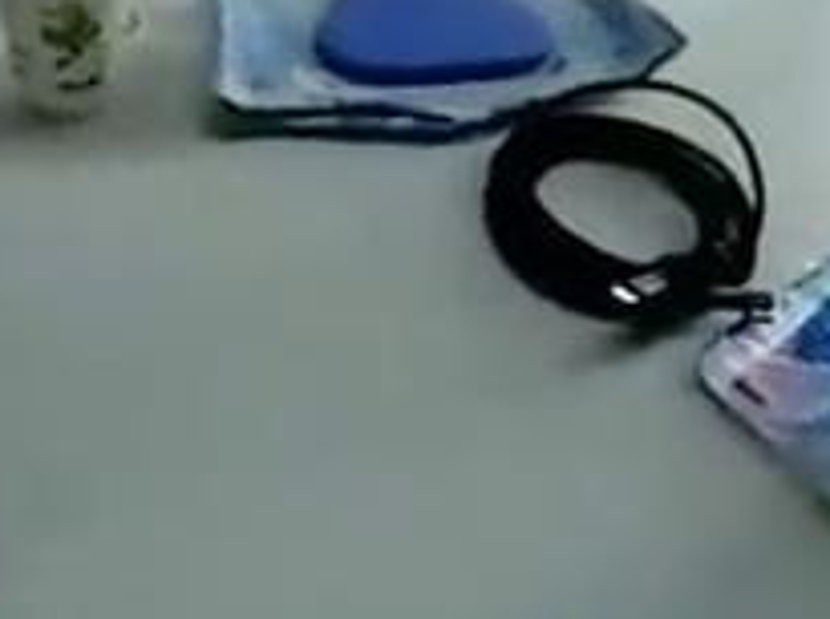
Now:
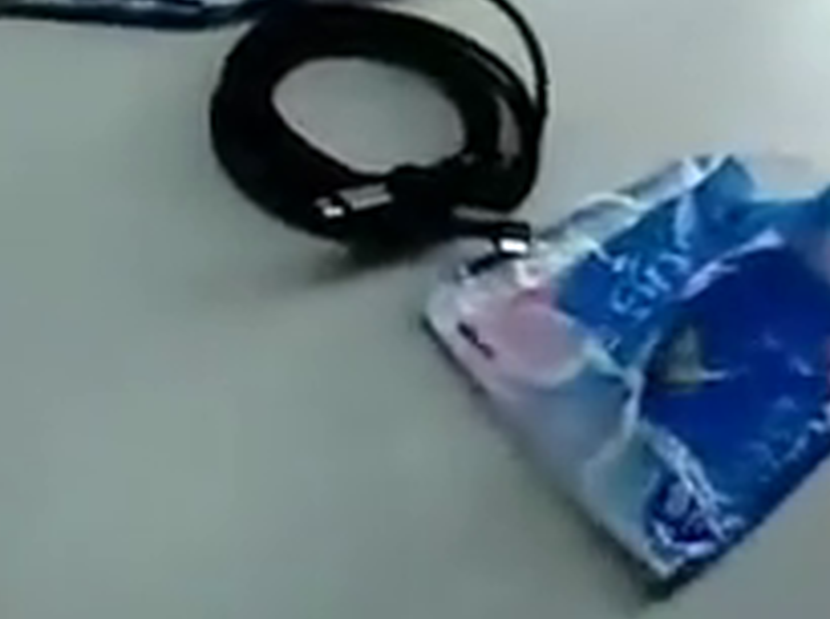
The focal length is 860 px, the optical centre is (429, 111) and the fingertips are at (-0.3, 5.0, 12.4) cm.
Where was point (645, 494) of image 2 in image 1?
out of view
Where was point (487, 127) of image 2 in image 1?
[717, 217]
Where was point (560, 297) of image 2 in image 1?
[797, 349]
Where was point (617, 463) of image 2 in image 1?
out of view
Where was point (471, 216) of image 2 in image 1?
[722, 292]
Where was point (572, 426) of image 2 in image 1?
out of view
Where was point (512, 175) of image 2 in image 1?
[736, 255]
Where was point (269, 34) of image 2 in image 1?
[520, 145]
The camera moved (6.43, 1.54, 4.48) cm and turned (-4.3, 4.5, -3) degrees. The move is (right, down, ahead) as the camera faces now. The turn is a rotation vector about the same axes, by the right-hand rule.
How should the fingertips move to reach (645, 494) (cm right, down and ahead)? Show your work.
Same point in image 1: out of view, so can't triangulate
Estimated depth ≈ 18.5 cm
Right of the camera ≈ 5.1 cm
Down from the camera ≈ 9.1 cm
From the fingertips = (right, down, depth) - fingertips = (5.1, 9.1, 18.5) - (-0.3, 5.0, 12.4) = (5.4, 4.1, 6.1) cm
Between the fingers? no
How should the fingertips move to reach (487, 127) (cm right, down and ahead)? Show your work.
Same point in image 1: (717, 217)
Lens distortion: too large to triangulate
Estimated depth ≈ 27.9 cm
Right of the camera = (x - centre x) × depth / focal length = (487 - 429) × 27.9 / 860 = 1.9 cm
Down from the camera = (y - centre y) × depth / focal length = (127 - 111) × 27.9 / 860 = 0.5 cm
From the fingertips = (right, down, depth) - fingertips = (1.9, 0.5, 27.9) - (-0.3, 5.0, 12.4) = (2.2, -4.5, 15.5) cm
Between the fingers? no
